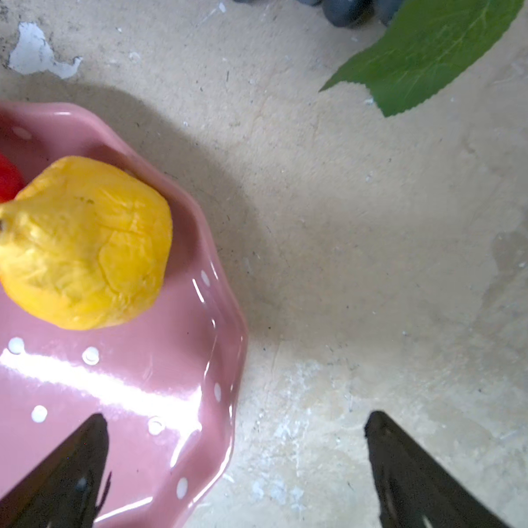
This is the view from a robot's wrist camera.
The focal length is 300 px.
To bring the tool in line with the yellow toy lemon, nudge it left.
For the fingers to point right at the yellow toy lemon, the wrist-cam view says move up.
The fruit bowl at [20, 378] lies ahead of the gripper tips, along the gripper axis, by 3.4 cm.
